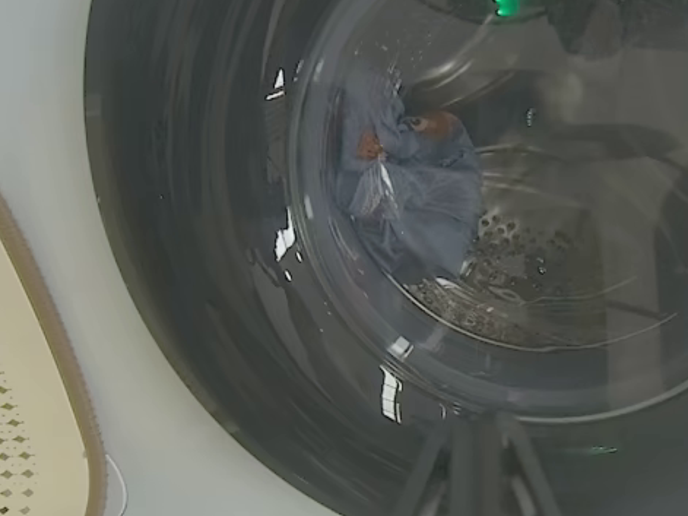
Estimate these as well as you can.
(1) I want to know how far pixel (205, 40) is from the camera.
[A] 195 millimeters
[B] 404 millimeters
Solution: [B]
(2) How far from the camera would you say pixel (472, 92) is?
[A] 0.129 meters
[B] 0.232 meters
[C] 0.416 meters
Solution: [C]
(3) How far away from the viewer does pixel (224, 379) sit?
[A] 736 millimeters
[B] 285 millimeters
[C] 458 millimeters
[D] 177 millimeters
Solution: [C]
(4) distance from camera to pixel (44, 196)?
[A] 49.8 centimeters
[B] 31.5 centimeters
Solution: [A]
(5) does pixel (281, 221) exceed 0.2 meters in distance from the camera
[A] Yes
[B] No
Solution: [A]
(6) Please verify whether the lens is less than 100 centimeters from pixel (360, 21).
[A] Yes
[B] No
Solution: [A]
